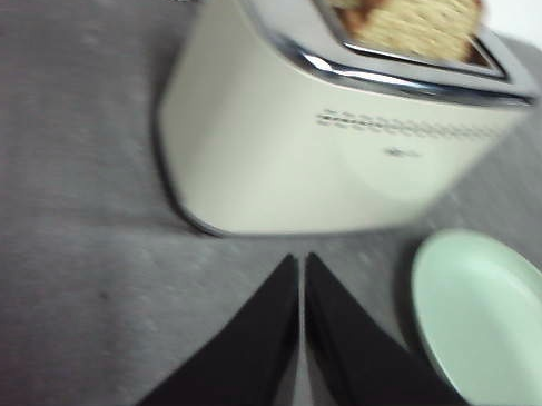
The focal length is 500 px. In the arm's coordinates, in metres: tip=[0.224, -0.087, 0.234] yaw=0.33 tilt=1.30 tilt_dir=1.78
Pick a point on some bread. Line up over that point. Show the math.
Bread: at (419, 16)
Spot straight below the gripper: below the image
Gap right in the image ~ 0.085 m
Gap up in the image ~ 0.239 m
Image right, in the arm's axes = (cos(yaw), sin(yaw)) = (cos(0.33), sin(0.33)) = (0.946, 0.324)
Image up, in the arm's axes = (-sin(yaw), cos(yaw)) = (-0.324, 0.946)
Move = gap right * image right + gap up * image up = 0.085 * (0.946, 0.324) + 0.239 * (-0.324, 0.946) = (0.003, 0.254) m
Goal = tip + move = (0.224, -0.087) + (0.003, 0.254) = (0.227, 0.167) m
Length of the move = sqrt(0.003**2 + 0.254**2) = 0.254 m
Already lined up (within 0.02 m)? 0.254 >= 0.02, so no
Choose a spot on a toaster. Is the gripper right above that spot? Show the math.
Toaster: at (328, 147)
Spot straight below the gripper: below the image
Gap right in the image ~ 0.054 m
Gap up in the image ~ 0.176 m
Image right, in the arm's axes = (cos(yaw), sin(yaw)) = (cos(0.33), sin(0.33)) = (0.946, 0.324)
Image up, in the arm's axes = (-sin(yaw), cos(yaw)) = (-0.324, 0.946)
Move = gap right * image right + gap up * image up = 0.054 * (0.946, 0.324) + 0.176 * (-0.324, 0.946) = (-0.006, 0.184) m
Goal = tip + move = (0.224, -0.087) + (-0.006, 0.184) = (0.218, 0.097) m
Length of the move = sqrt((-0.006)**2 + 0.184**2) = 0.184 m
Lined up (within 0.02 m)? 0.184 >= 0.02, so no
